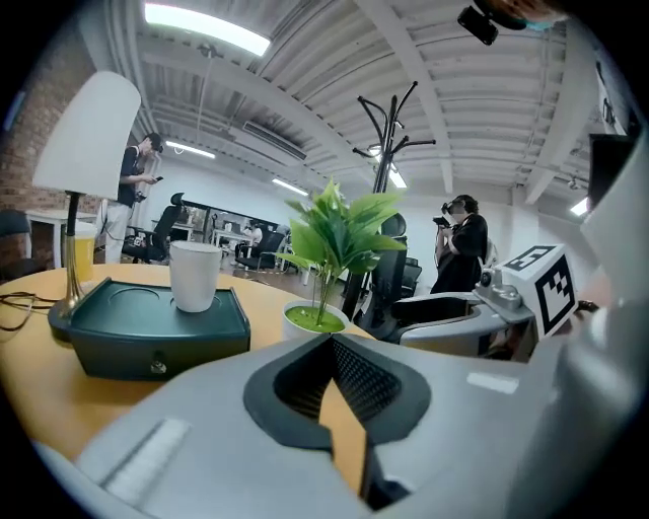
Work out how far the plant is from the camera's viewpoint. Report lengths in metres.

The plant sits 0.18m from the camera.

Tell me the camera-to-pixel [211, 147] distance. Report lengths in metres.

The range from the camera to pixel [211, 147] is 3.18m.

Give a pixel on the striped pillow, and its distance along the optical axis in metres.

I don't see a striped pillow.

